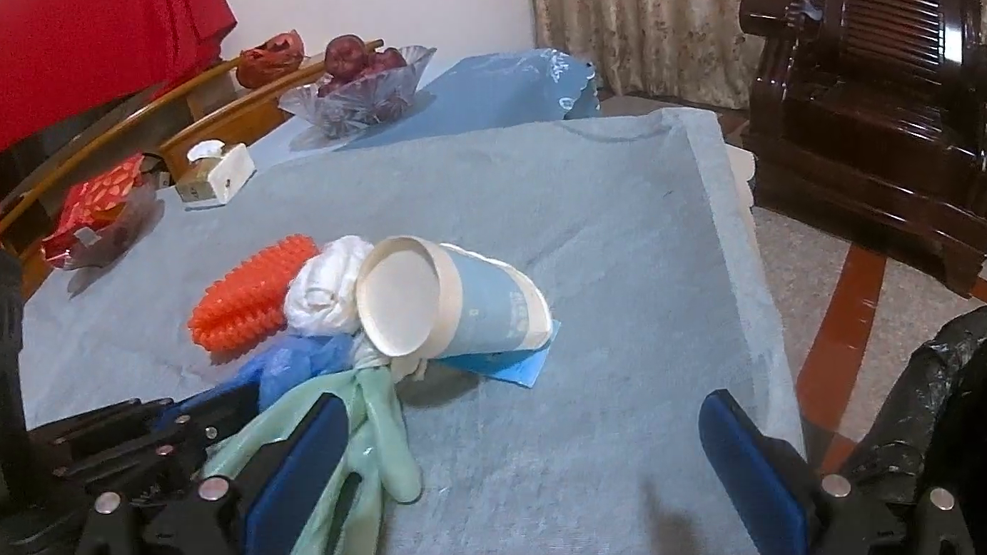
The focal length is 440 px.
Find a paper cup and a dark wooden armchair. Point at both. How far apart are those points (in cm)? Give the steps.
Paper cup: at (429, 299), depth ≈ 17.2 cm
Dark wooden armchair: at (881, 106), depth ≈ 83.7 cm
Offset in the image plane ≈ 111.6 cm
Depth offset = 83.7 - 17.2 = 66.5 cm
Straight-line distance = √(offset in the image plane² + depth offset²) = √(111.6² + 66.5²) = 129.9 cm
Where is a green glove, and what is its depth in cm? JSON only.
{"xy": [378, 454], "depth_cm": 15.8}
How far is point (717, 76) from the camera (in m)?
1.78
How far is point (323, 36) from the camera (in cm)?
148.1
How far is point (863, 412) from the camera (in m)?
0.60
